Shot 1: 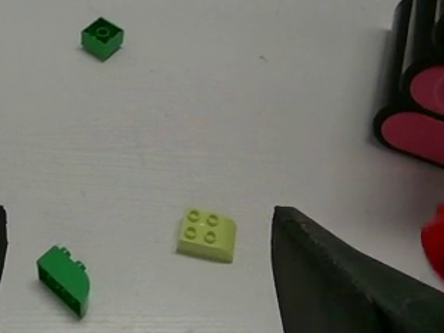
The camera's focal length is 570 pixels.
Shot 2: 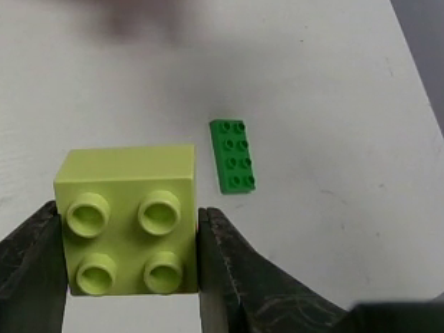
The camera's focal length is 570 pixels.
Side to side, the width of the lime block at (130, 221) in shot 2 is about 1.2 inches.
